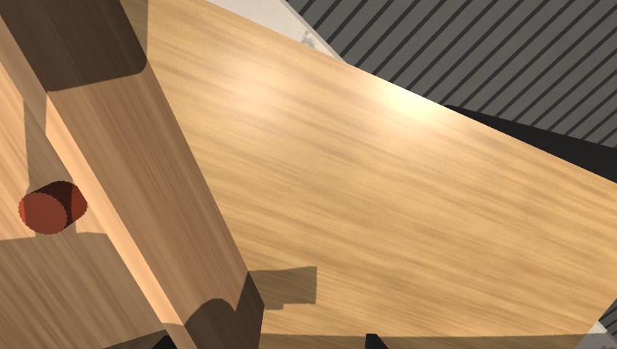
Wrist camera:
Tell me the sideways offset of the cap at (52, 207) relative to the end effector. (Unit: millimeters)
99 millimeters to the left
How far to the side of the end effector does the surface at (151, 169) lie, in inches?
1.7 inches to the left
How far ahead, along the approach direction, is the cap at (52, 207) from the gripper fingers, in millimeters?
34 millimeters
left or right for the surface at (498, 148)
right
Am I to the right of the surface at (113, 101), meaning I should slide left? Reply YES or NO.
YES
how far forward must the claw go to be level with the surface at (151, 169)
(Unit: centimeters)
1.2 centimeters
